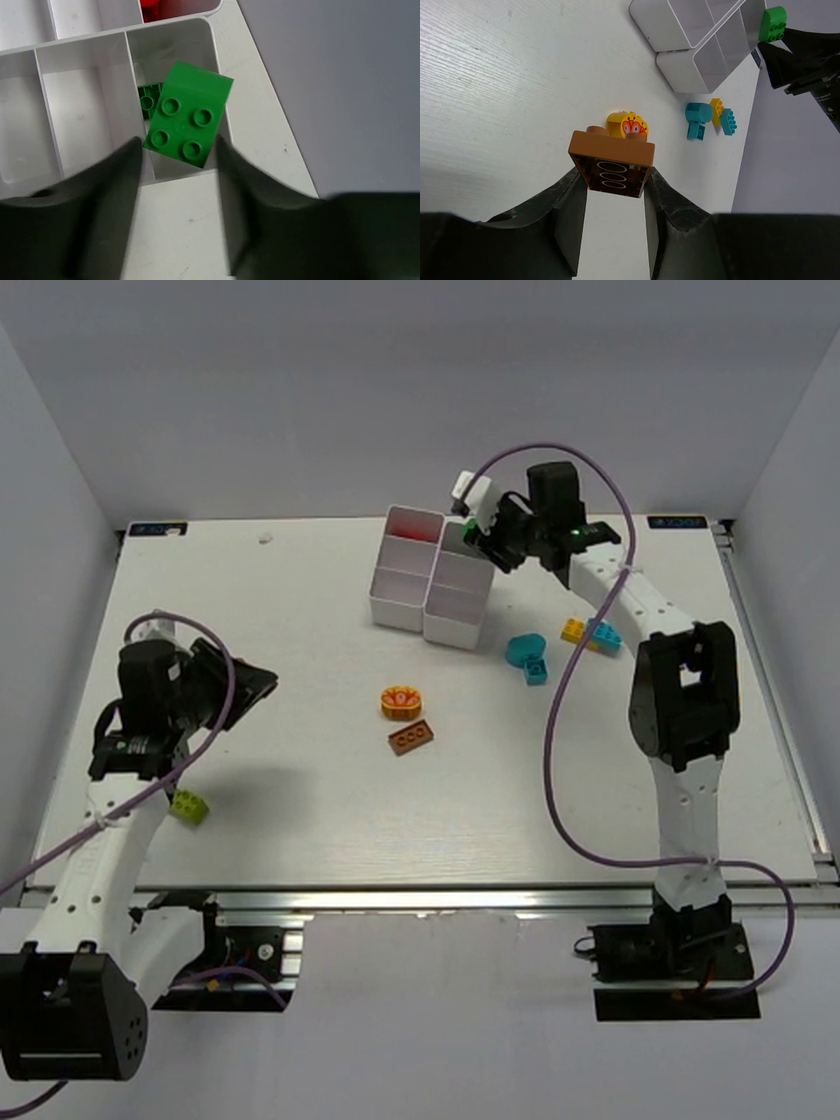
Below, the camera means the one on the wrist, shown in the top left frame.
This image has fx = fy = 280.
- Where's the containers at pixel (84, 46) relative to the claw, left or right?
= left
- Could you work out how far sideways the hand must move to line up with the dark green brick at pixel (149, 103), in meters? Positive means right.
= -0.032
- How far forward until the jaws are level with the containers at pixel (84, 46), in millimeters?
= 65
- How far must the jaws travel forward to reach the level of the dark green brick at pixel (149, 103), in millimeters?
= 84
